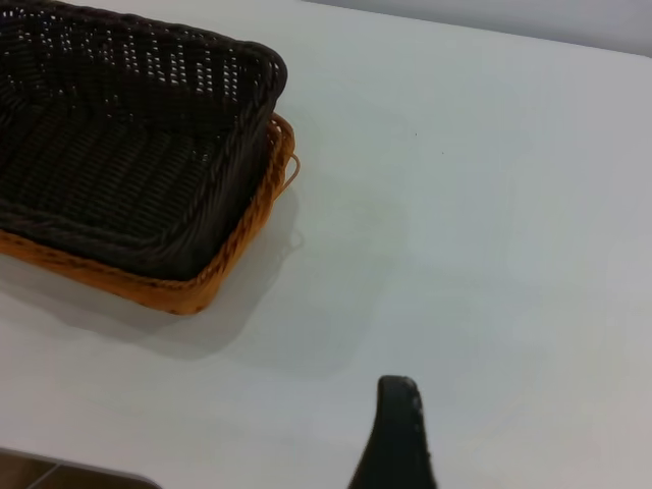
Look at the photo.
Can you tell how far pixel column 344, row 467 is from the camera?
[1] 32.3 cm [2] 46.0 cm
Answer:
[2]
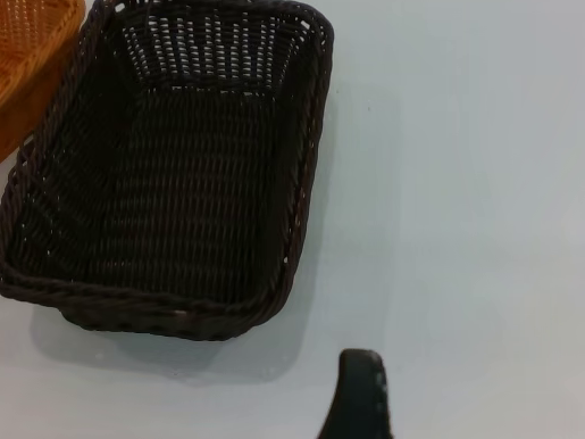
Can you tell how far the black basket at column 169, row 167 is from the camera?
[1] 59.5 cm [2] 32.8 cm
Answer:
[1]
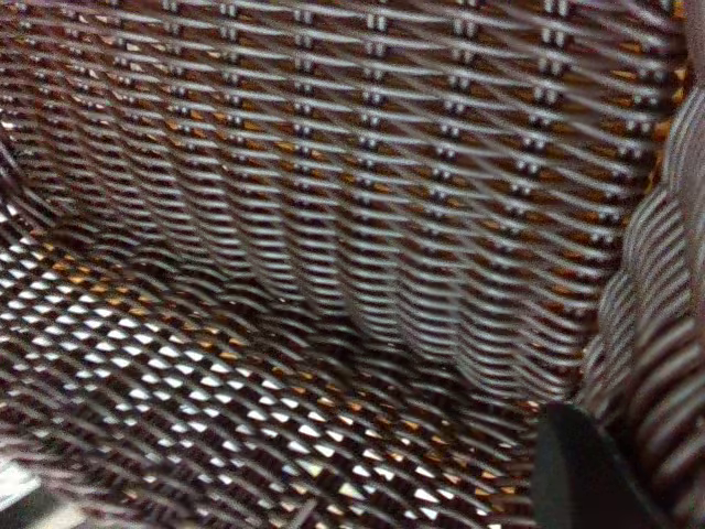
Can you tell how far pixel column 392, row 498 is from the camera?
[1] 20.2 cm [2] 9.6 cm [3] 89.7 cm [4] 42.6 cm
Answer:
[1]
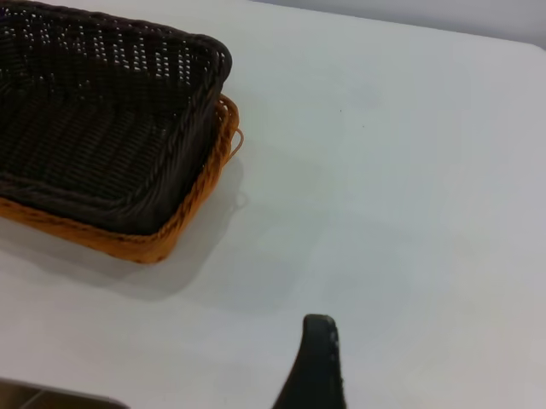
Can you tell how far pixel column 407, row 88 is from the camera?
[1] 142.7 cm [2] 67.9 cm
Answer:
[2]
